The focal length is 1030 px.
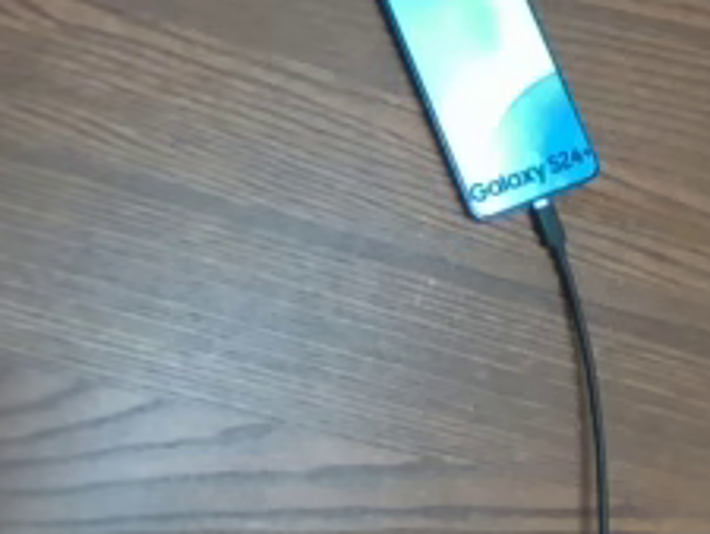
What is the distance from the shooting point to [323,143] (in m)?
0.473

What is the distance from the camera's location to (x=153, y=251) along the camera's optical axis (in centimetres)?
44.3

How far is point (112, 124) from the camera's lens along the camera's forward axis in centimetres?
44.7

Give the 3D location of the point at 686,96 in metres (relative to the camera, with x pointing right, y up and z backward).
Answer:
(0.176, 0.091, -0.537)

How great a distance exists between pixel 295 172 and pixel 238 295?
2.47 inches

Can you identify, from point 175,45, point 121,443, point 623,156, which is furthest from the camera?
point 623,156

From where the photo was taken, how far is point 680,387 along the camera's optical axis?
0.506 metres

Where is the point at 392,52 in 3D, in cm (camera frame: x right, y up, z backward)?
(1.8, 10.4, -49.1)

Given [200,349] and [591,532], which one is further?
[591,532]

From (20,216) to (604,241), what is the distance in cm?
27.5

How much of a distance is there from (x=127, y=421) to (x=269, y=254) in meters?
0.094

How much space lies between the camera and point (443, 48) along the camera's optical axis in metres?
0.491

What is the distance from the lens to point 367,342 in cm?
46.3

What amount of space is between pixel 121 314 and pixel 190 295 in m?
0.030

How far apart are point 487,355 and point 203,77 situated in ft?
0.598

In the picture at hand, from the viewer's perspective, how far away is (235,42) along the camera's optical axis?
0.469m

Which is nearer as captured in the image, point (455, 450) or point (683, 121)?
point (455, 450)

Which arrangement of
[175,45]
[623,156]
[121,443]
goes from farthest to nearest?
[623,156]
[175,45]
[121,443]

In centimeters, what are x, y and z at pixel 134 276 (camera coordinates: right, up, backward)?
(-9.4, -0.4, -43.9)

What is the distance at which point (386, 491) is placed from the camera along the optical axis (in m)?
0.454

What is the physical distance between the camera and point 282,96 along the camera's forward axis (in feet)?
1.546

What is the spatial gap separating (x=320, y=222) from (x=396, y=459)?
0.111m
